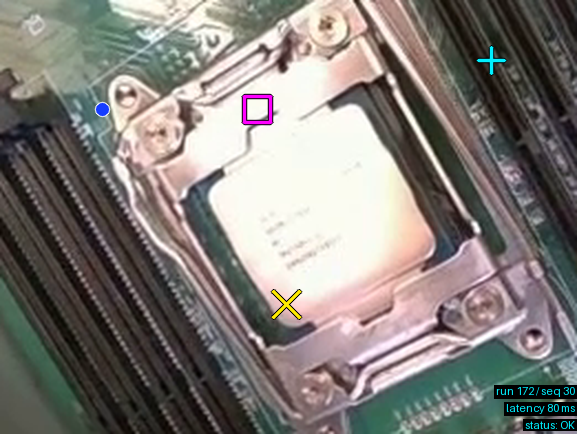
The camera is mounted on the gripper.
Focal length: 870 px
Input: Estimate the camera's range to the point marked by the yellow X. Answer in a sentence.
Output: The point marked by the yellow X sits about 20.3 centimetres away.
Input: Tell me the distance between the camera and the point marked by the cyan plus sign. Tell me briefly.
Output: Looks like 18.4 centimetres.
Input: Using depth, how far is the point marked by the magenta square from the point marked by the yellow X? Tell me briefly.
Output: About 4.5 centimetres.
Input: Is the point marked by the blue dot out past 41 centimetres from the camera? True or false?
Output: False
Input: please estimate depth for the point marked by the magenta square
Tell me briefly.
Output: The depth is 19.8 centimetres.
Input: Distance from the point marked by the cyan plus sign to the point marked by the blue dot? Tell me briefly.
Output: approx 9.3 centimetres
